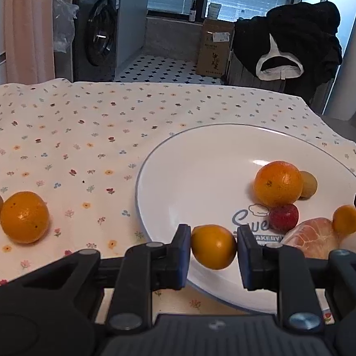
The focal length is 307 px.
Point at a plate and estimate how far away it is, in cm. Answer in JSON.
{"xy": [153, 173], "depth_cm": 24.2}
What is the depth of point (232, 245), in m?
0.137
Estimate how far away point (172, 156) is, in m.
0.266
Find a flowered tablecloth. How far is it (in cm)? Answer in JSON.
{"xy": [55, 132], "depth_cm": 31.6}
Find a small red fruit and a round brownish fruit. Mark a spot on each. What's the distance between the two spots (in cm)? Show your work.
Small red fruit: at (283, 218), depth ≈ 24.3 cm
Round brownish fruit: at (308, 184), depth ≈ 27.9 cm
Offset across the image ≈ 4.0 cm
Depth offset = 27.9 − 24.3 = 3.6 cm
Distance = √(offset across the image² + depth offset²) = √(4.0² + 3.6²) = 5.4 cm
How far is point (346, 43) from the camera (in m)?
1.158
